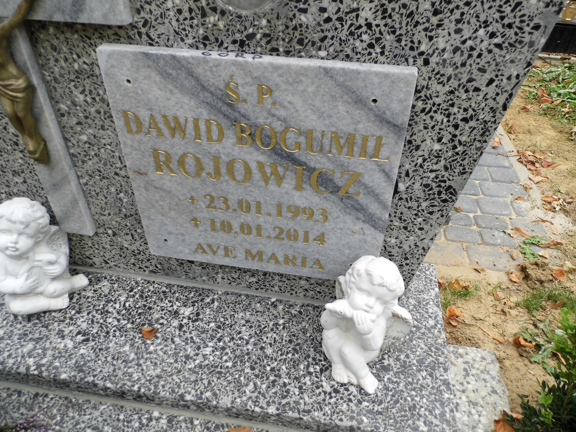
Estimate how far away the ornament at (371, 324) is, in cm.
69.1
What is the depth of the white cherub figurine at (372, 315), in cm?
69.1
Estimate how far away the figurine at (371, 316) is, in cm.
69.1
